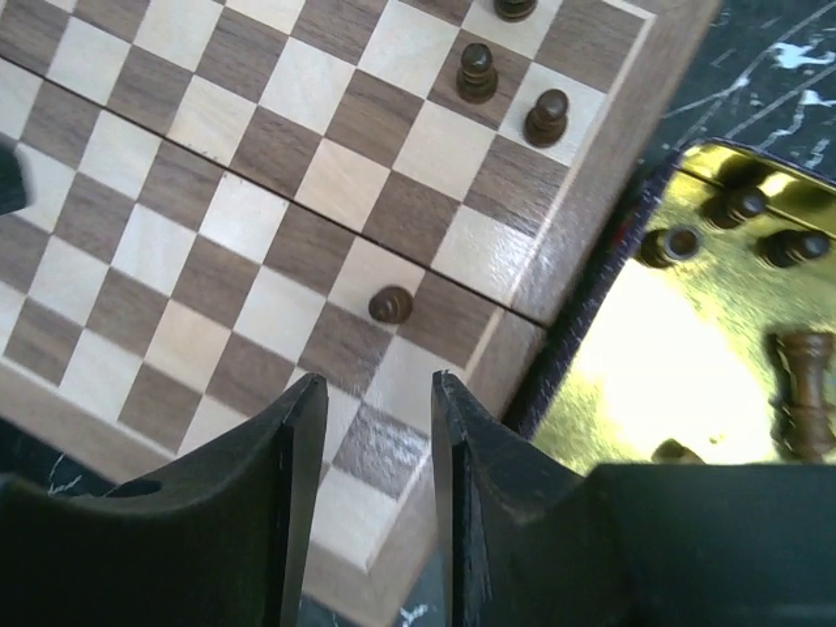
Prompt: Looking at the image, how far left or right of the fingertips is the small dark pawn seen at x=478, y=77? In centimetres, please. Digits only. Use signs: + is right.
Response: +3.5

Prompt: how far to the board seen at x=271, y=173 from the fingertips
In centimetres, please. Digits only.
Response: 11.9

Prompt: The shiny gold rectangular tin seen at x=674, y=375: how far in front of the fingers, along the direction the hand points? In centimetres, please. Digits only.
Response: 4.6

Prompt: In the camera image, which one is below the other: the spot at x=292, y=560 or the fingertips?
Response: the spot at x=292, y=560

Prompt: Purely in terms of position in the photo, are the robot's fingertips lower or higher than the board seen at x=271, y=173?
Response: lower

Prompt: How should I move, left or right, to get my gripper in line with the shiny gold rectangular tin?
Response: right

